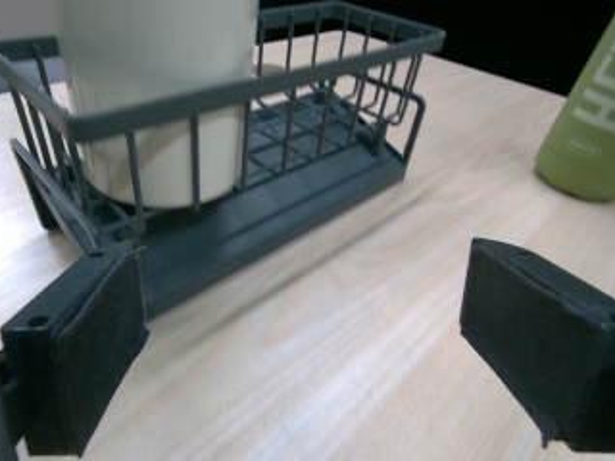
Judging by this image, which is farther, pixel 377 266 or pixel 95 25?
pixel 377 266

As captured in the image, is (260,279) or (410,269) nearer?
(260,279)

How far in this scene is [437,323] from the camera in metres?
0.217

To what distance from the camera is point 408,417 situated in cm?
17.5

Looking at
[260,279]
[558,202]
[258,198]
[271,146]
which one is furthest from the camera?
[558,202]

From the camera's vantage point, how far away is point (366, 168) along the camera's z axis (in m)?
0.296

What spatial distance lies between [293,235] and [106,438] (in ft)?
0.456

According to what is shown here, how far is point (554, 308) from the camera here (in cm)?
7.1

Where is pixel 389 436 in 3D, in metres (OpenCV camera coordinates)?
(0.032, 0.082, 0.167)

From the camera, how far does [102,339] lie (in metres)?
0.071

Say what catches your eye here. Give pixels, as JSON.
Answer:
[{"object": "wire basket", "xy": [325, 123]}]

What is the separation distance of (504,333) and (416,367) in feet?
0.391

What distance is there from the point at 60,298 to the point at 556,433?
8.4 centimetres

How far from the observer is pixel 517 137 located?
0.418 metres

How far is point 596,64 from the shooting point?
11.84 inches

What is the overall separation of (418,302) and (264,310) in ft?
0.269

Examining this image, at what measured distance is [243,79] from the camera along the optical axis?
16.1 centimetres

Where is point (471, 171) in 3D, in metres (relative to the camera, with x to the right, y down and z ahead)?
(0.132, -0.047, 0.350)
